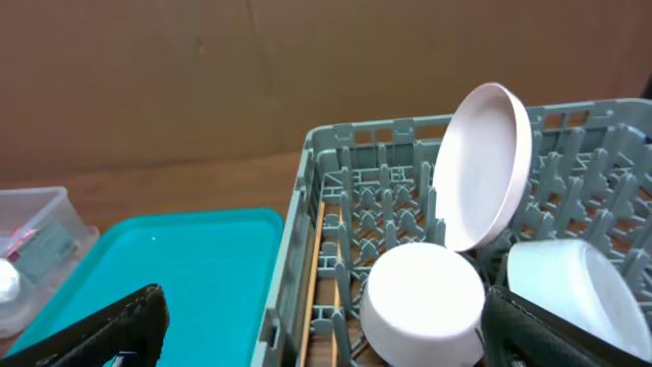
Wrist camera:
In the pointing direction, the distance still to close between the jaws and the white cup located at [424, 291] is 0.145 metres.
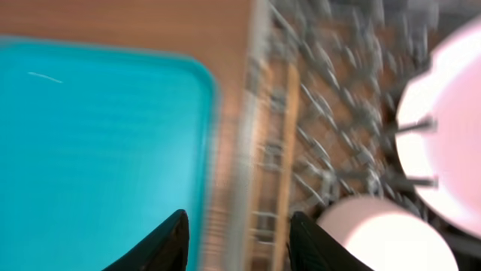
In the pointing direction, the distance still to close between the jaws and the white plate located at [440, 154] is 0.142 metres.
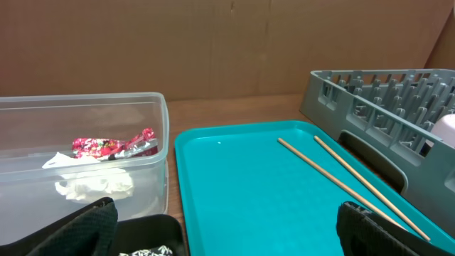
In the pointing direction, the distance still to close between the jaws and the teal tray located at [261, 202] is 0.173 metres.
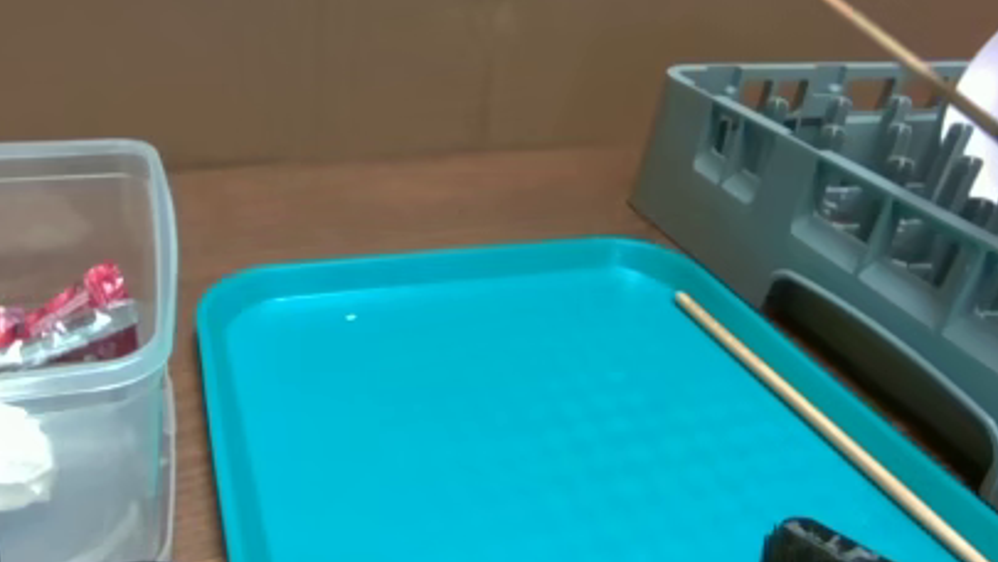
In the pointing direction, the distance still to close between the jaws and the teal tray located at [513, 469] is 0.202 metres.
